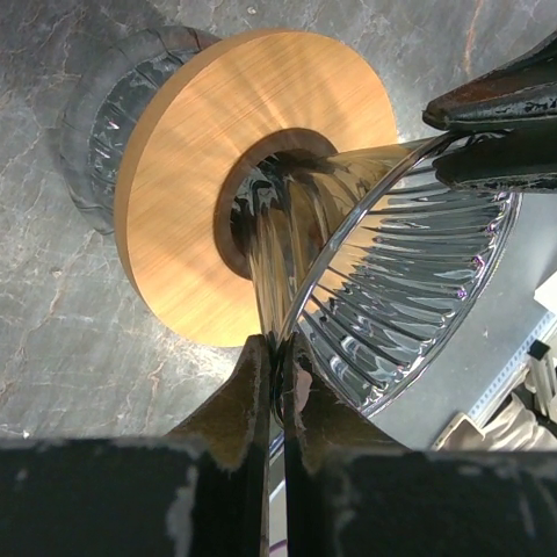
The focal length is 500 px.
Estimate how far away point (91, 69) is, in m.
0.222
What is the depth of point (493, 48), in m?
0.396
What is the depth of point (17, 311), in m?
0.255
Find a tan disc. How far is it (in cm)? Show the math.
Position in the image: (277, 92)
Endpoints: (144, 300), (332, 39)
Size in pixels = sqrt((332 - 144)^2 + (300 - 39)^2) = 322 px
Real size ≈ 10.6 cm
Depth = focal length * real size / size in pixels = 500 * 10.6 / 322 = 16.5 cm
